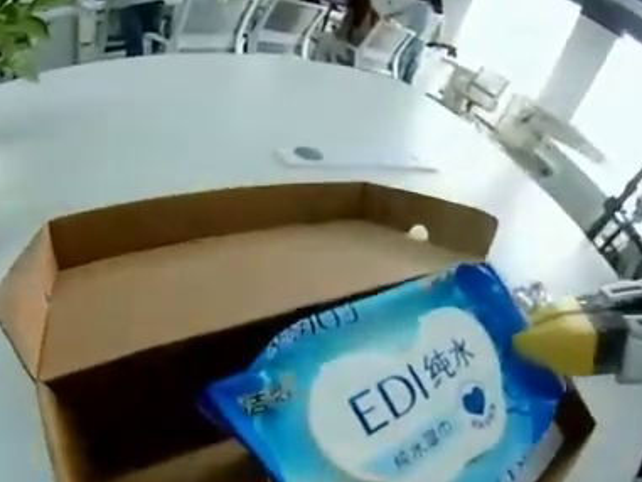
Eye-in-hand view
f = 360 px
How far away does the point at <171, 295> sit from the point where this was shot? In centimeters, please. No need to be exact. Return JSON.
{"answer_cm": 18}
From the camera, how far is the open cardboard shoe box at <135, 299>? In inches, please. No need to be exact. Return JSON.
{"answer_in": 7}
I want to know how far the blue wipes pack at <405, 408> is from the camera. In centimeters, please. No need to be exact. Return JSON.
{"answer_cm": 13}
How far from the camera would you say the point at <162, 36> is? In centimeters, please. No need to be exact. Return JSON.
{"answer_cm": 169}
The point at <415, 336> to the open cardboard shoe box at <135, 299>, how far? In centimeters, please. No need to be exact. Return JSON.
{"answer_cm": 14}
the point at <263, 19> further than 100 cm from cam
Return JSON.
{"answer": true}
